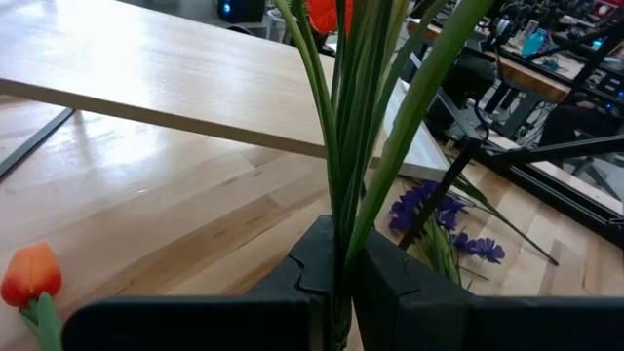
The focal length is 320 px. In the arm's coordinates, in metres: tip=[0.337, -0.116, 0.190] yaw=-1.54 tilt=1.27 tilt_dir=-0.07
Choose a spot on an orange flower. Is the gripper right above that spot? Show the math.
Orange flower: pixel (33, 271)
Spot straight below the gripper: below the image
Gap right in the image ≈ -0.167 m
Gap up in the image ≈ 0.061 m
Image right, in the arm's axes = (cos(yaw), sin(yaw)) = (cos(-1.54), sin(-1.54)) = (0.031, -1.000)
Image up, in the arm's axes = (-sin(yaw), cos(yaw)) = (1.000, 0.031)
Move = gap right × image right + gap up × image up = -0.167 × (0.031, -1.000) + 0.061 × (1.000, 0.031) = (0.056, 0.169) m
Target = tip + move = (0.337, -0.116) + (0.056, 0.169) = (0.393, 0.053) m
Distance to move = √(0.056² + 0.169²) = 0.178 m
Lined up (within 0.02 m)? 0.178 ≥ 0.02, so no
